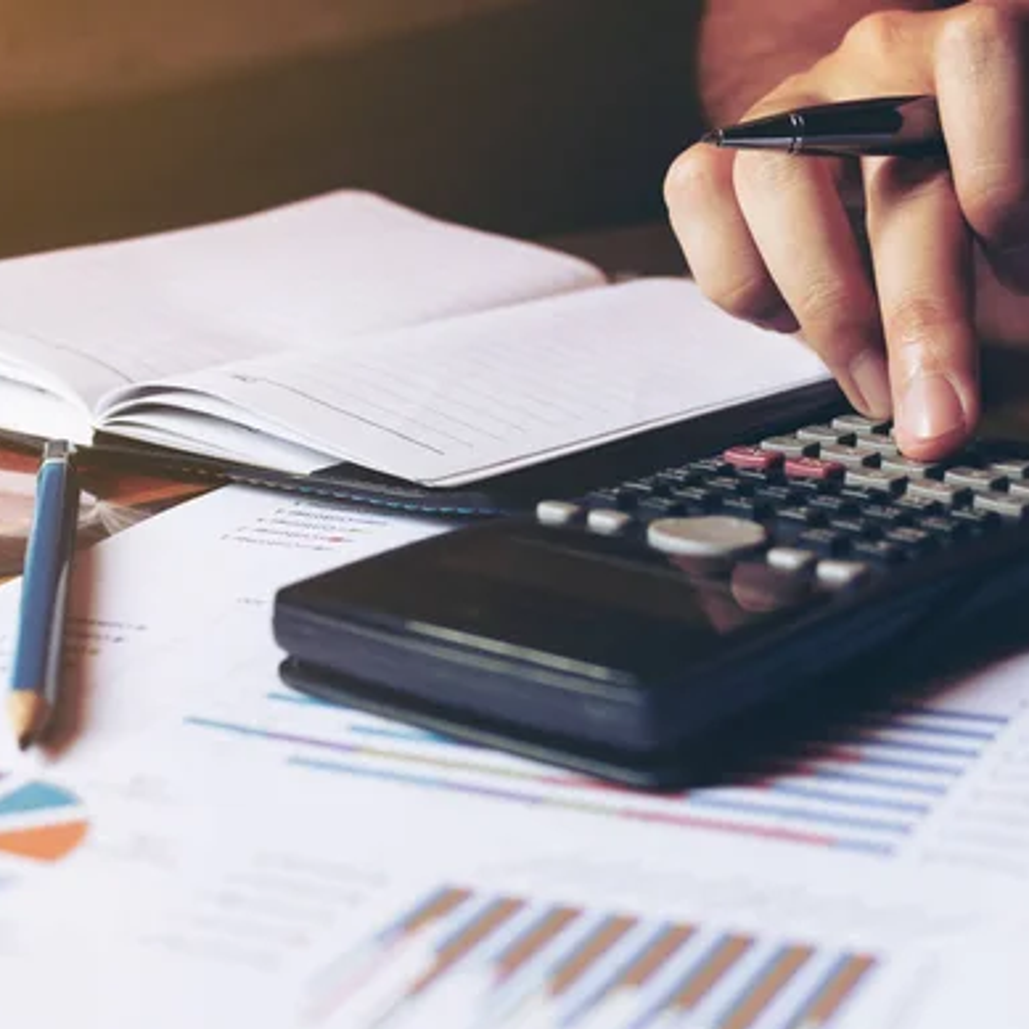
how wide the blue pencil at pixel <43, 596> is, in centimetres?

0.8cm.

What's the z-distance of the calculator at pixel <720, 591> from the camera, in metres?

0.456m.

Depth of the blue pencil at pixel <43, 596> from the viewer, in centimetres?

48.7cm.

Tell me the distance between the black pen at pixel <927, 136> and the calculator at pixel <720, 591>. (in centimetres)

15.2cm.

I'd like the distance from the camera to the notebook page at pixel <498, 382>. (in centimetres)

60.3cm.

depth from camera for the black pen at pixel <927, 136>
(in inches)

22.6in.

